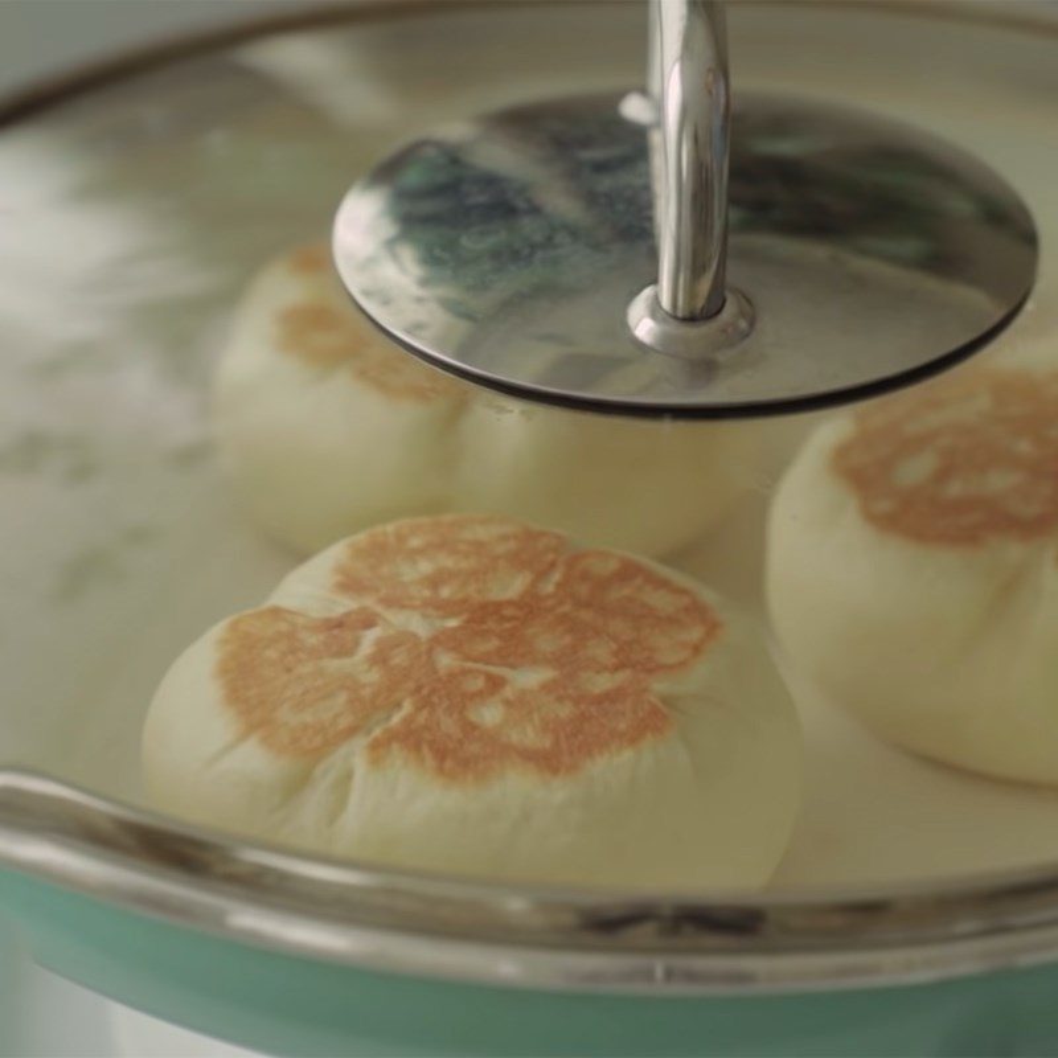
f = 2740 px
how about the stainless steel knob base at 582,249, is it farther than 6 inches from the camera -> yes
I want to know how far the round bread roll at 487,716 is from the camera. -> 30.0 centimeters
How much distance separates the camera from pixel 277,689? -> 30.5 centimeters
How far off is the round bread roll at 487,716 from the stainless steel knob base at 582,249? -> 7.2 centimeters
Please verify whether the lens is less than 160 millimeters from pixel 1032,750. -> no
